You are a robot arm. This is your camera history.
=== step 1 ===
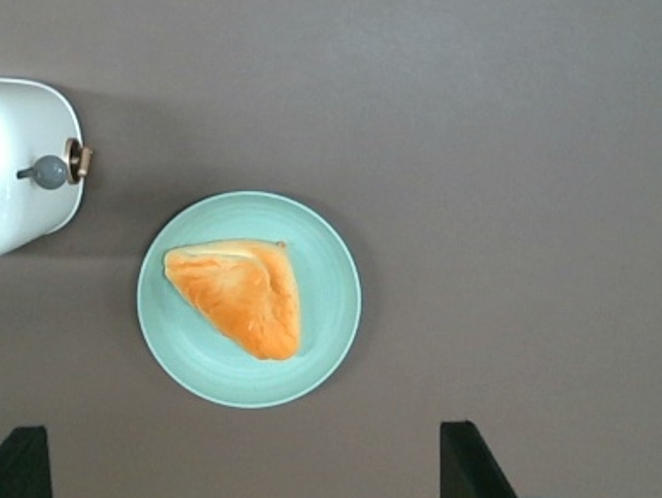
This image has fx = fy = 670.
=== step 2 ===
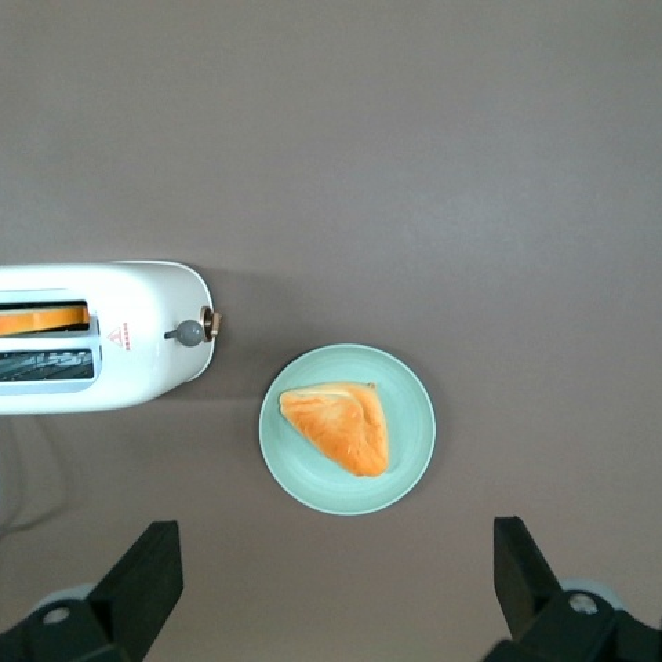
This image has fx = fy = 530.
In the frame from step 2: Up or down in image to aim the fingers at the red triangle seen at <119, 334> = up
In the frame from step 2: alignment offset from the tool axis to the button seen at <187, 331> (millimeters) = left: 161; up: 12
